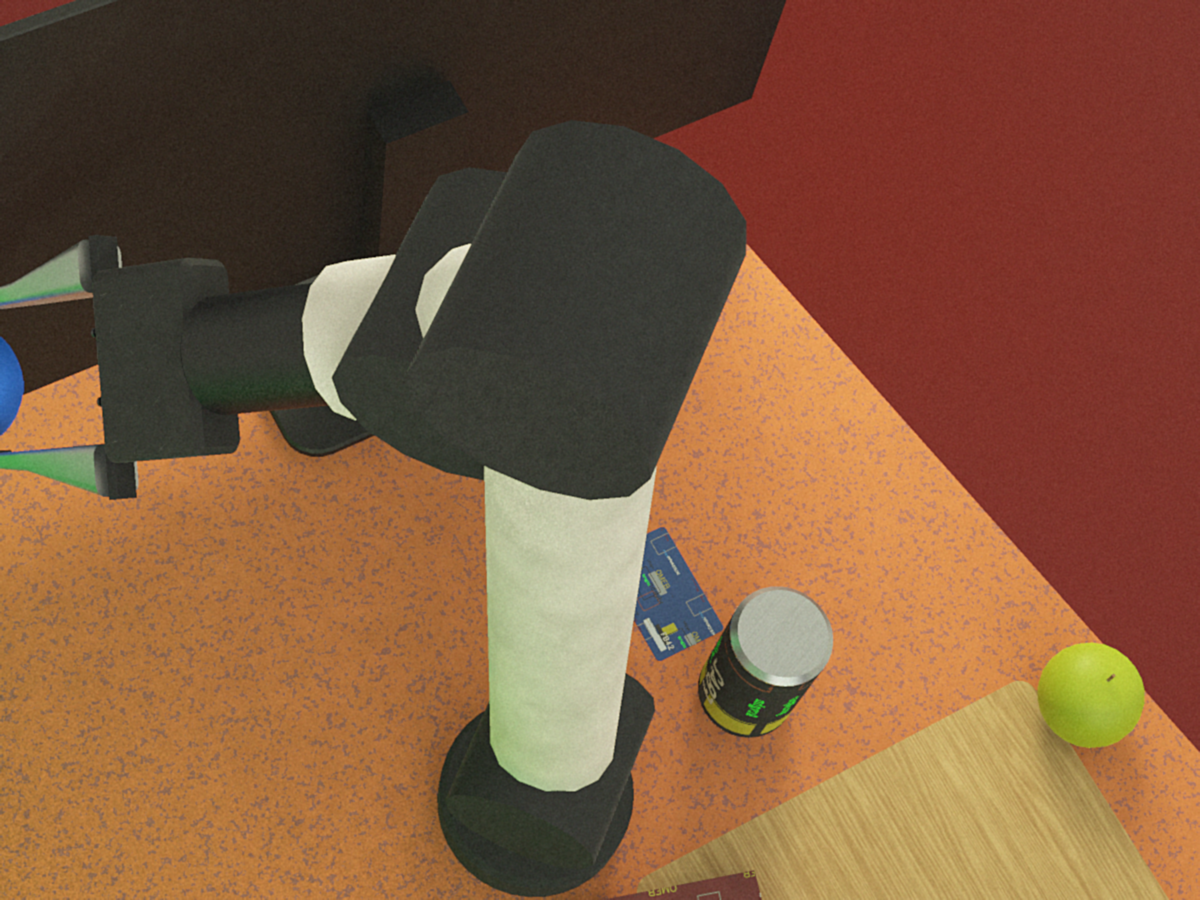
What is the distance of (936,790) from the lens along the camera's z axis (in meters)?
1.341

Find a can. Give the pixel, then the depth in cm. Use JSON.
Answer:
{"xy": [764, 661], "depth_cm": 123.2}

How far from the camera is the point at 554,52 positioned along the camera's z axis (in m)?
1.230

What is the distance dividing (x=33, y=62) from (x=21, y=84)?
0.016m

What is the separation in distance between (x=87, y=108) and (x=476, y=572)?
1.504 feet

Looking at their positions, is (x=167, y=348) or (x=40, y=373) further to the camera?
(x=40, y=373)

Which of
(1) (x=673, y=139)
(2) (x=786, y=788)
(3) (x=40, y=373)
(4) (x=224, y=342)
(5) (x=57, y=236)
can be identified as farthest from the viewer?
(1) (x=673, y=139)

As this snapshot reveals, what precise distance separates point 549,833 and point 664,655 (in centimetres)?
23.0

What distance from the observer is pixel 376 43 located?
1119mm

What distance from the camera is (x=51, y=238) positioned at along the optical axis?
1120 mm

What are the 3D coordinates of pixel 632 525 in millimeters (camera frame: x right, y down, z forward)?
(14, 32, 841)

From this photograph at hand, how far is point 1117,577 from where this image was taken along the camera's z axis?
231.5cm

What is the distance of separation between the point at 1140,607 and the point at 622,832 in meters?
1.207

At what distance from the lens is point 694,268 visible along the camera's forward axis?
710 millimetres

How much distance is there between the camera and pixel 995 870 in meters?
1.323

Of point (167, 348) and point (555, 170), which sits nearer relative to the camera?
point (555, 170)

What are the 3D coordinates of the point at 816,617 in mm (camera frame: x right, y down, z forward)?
(136, 106, 1249)

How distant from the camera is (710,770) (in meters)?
1.325
